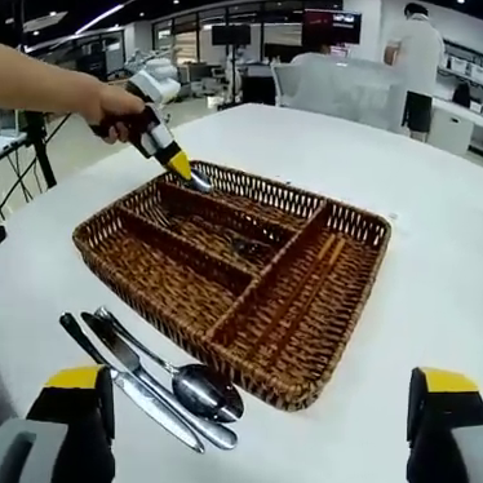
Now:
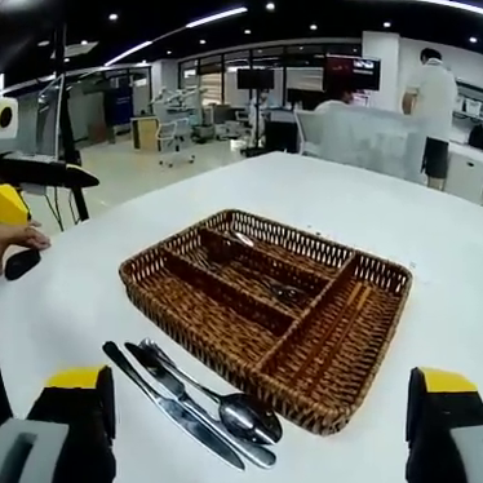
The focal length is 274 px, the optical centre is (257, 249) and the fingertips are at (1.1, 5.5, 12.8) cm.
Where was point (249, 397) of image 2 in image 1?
[206, 367]
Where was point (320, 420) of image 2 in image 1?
[283, 396]
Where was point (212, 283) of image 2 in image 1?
[168, 241]
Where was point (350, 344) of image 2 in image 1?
[321, 304]
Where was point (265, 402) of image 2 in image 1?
[223, 374]
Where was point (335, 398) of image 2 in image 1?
[303, 368]
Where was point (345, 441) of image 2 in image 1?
[313, 417]
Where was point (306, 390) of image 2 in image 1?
[270, 359]
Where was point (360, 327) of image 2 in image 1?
[333, 284]
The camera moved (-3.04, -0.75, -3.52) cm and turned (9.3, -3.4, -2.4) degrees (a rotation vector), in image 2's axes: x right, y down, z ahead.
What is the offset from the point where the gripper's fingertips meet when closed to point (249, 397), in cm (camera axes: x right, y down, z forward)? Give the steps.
In image 1: (206, 367)
Lens distortion: too large to triangulate
Estimated depth ~ 25.0 cm
Right of the camera ~ -0.8 cm
Down from the camera ~ 15.1 cm
Offset = (right, down, depth) - fingertips = (-0.8, 15.1, 25.0) - (1.1, 5.5, 12.8) = (-1.9, 9.6, 12.2) cm
Is that point where the fingertips would close? no
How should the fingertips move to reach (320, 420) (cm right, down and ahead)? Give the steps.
In image 1: (283, 396)
Lens distortion: too large to triangulate
Estimated depth ~ 20.3 cm
Right of the camera ~ 5.6 cm
Down from the camera ~ 15.1 cm
Offset = (right, down, depth) - fingertips = (5.6, 15.1, 20.3) - (1.1, 5.5, 12.8) = (4.5, 9.6, 7.5) cm
Is that point where the fingertips would close? no
